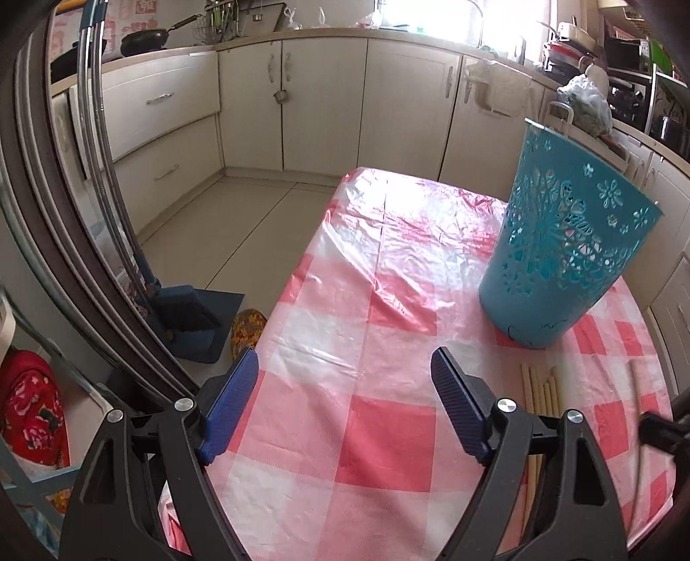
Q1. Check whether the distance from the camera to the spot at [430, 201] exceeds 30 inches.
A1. No.

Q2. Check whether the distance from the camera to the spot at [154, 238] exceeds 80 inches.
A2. No.

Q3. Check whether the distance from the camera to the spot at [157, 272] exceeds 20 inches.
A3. Yes.

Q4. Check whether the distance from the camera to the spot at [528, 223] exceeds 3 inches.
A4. Yes.

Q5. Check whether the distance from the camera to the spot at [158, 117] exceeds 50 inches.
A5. No.

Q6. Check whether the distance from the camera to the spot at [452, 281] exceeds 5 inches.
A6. Yes.

